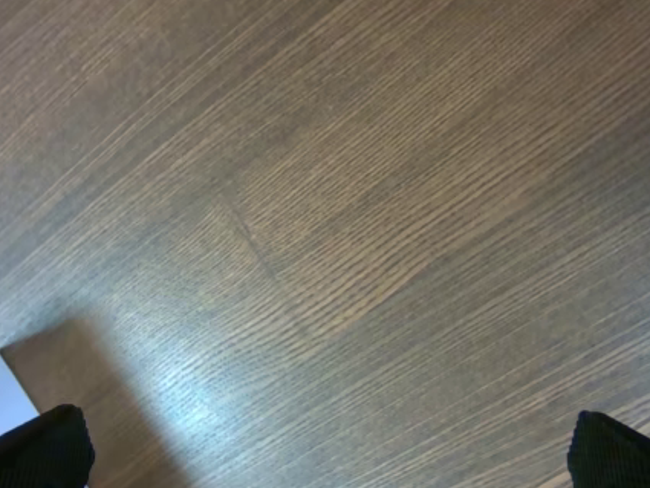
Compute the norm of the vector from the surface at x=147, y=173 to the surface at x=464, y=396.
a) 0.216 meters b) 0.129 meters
a) 0.216 meters
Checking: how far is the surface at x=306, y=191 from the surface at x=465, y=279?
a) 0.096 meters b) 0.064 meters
a) 0.096 meters
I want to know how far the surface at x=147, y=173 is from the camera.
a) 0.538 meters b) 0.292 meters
b) 0.292 meters
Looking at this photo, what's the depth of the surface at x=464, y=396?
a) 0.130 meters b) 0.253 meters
b) 0.253 meters
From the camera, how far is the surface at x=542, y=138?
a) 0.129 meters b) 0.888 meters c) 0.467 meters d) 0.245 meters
d) 0.245 meters
